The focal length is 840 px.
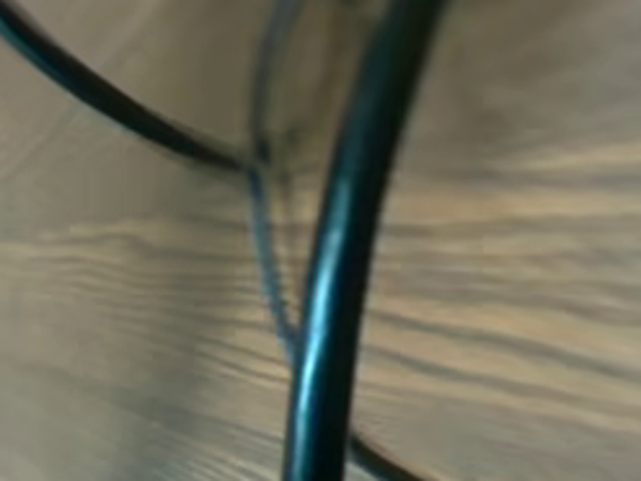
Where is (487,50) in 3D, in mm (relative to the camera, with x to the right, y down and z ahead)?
(36, -41, 183)

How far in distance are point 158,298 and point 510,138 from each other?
0.620 feet

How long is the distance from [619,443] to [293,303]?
11.4 cm

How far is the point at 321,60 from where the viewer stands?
9.21 inches

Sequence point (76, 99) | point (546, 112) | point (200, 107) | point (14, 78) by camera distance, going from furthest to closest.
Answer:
1. point (14, 78)
2. point (76, 99)
3. point (200, 107)
4. point (546, 112)

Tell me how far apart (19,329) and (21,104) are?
0.134 metres

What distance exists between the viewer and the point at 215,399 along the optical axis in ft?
0.955

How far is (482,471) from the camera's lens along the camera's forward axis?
0.185 meters

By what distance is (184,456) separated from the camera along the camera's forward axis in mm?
312

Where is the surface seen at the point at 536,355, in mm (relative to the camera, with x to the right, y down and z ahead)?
(44, 24, 172)

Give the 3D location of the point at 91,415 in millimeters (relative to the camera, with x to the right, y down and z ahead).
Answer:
(-109, 83, 396)

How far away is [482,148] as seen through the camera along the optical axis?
0.184 meters

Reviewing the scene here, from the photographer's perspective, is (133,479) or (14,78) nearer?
(133,479)

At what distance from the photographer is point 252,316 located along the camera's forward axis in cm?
26.9

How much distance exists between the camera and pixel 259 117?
0.262 metres

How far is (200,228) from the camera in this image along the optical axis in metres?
0.297

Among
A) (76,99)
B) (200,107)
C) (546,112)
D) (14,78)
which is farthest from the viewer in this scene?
(14,78)

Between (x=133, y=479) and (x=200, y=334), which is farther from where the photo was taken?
(x=133, y=479)

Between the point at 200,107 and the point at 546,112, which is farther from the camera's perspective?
the point at 200,107

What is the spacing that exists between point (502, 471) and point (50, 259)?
324 millimetres

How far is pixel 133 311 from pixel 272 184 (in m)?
0.125

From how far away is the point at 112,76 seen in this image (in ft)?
1.200

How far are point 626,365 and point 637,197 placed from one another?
31 mm
